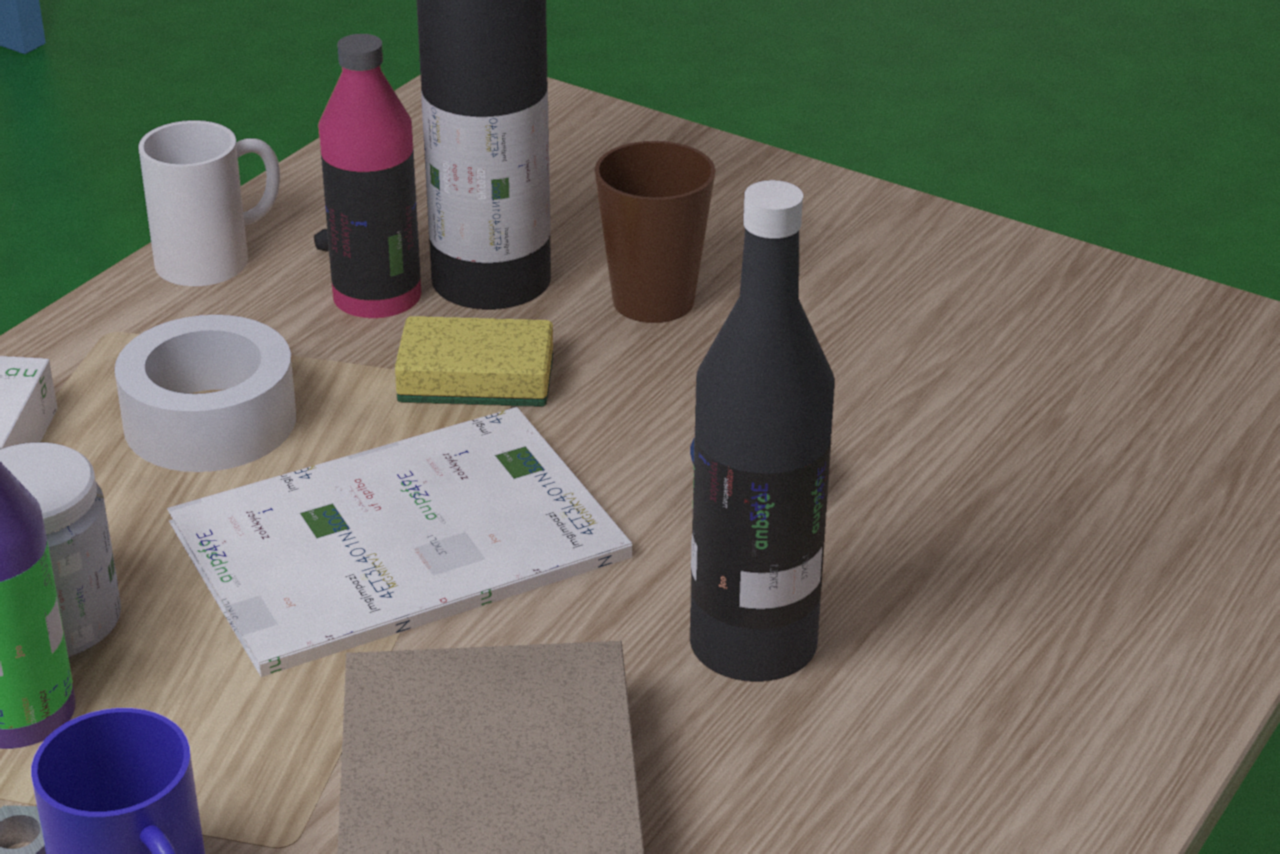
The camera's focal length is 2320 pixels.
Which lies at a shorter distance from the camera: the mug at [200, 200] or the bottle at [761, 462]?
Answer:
the bottle
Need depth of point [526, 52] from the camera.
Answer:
roughly 157 centimetres
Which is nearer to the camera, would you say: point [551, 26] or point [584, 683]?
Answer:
point [584, 683]
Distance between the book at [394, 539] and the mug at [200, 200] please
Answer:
roughly 36 centimetres
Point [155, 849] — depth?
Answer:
roughly 112 centimetres
